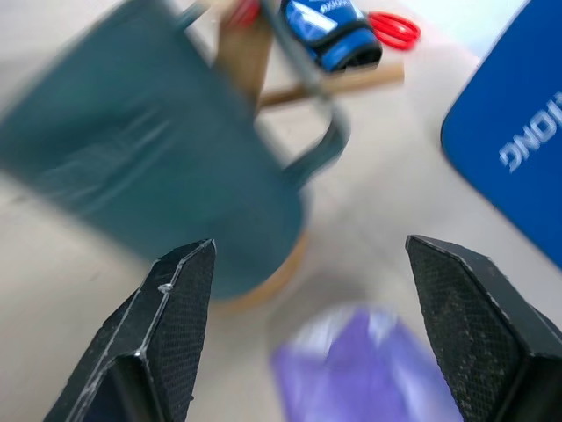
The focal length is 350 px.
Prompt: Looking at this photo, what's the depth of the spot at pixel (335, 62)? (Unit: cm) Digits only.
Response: 32.9

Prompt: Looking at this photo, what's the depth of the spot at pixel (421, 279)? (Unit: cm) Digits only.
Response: 9.5

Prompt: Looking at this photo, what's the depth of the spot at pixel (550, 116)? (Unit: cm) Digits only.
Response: 23.1

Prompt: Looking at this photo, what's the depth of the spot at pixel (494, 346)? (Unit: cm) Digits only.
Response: 6.2

